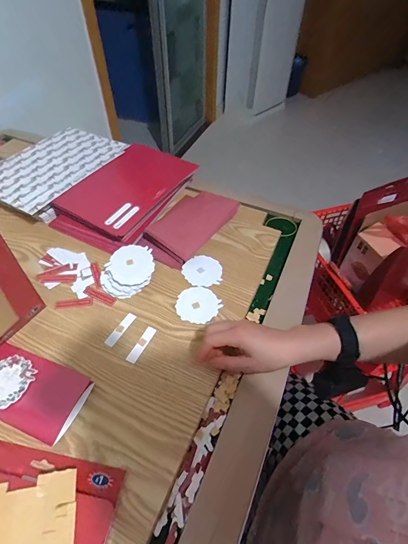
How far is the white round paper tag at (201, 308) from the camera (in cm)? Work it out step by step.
Opposite edges: (174, 306), (222, 305)
Physical size ≈ 7.7 cm
Apparent size = √((222 - 174)² + (306 - 305)²) = 48 px
Focal length ≈ 310 px
Distance = focal length · physical size / apparent size = 310 · 7.7 / 48 = 49.7 cm
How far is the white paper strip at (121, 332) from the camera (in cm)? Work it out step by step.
Opposite edges: (133, 314), (107, 345)
Physical size ≈ 6.2 cm
Apparent size = √((133 - 107)² + (345 - 314)²) = 40 px
Distance = focal length · physical size / apparent size = 310 · 6.2 / 40 = 48.0 cm
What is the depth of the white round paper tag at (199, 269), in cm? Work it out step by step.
Opposite edges: (181, 271), (222, 271)
Physical size ≈ 7.3 cm
Apparent size = 222 - 181 = 41 px
Distance = focal length · physical size / apparent size = 310 · 7.3 / 41 = 55.2 cm
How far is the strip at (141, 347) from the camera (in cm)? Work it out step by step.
Opposite edges: (153, 328), (129, 362)
Physical size ≈ 6.2 cm
Apparent size = √((153 - 129)² + (362 - 328)²) = 42 px
Distance = focal length · physical size / apparent size = 310 · 6.2 / 42 = 45.8 cm
